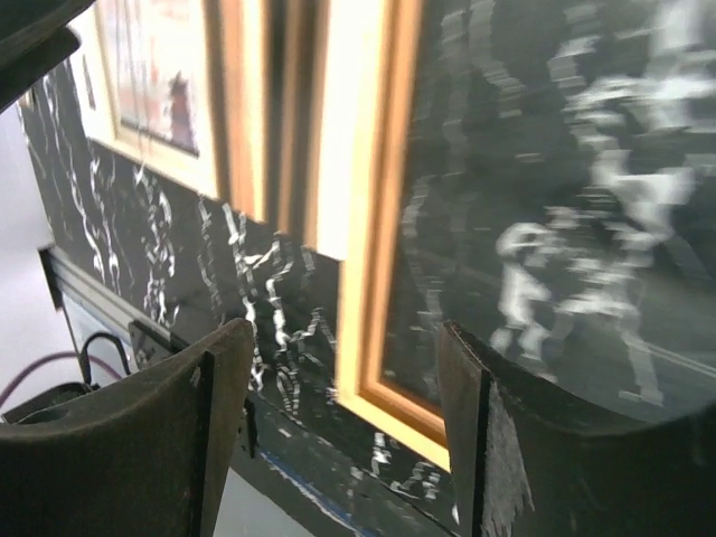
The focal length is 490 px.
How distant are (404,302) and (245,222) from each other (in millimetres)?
132

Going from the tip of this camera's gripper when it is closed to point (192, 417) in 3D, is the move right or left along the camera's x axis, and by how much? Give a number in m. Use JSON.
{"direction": "left", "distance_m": 0.028}

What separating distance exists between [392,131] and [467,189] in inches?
1.71

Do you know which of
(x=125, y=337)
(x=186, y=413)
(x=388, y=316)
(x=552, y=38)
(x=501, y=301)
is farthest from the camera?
(x=125, y=337)

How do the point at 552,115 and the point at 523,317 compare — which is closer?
the point at 552,115

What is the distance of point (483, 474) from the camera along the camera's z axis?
92mm

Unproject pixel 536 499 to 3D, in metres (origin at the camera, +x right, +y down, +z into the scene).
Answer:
(0.024, 0.031, 0.065)

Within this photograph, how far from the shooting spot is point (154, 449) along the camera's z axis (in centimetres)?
8.0

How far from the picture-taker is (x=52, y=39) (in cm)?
25.9

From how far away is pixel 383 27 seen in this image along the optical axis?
0.21 m

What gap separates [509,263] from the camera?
0.22m

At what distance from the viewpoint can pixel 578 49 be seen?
6.68 inches

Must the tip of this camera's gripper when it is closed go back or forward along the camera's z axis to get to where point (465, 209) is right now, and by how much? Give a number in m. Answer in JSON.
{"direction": "forward", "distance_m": 0.072}

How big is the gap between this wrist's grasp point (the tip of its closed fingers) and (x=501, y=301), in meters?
0.10

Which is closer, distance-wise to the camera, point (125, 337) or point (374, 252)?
point (374, 252)

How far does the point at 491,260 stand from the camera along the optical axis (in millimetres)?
222

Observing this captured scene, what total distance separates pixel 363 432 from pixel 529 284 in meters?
0.17

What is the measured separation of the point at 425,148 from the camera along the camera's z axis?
8.77 inches

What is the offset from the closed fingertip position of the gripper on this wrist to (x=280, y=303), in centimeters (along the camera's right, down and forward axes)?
(-4.9, 0.6, 19.2)

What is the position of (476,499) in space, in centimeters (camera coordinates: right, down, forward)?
(2.4, 4.7, 9.7)

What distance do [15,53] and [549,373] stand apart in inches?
10.24

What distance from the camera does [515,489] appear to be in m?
0.07

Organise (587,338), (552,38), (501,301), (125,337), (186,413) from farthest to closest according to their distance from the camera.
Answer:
1. (125,337)
2. (501,301)
3. (587,338)
4. (552,38)
5. (186,413)

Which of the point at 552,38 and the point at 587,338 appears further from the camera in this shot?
the point at 587,338

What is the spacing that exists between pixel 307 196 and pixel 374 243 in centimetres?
6.0

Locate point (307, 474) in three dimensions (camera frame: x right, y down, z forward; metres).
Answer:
(-0.042, 0.172, 0.402)

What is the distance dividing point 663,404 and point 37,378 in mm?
759
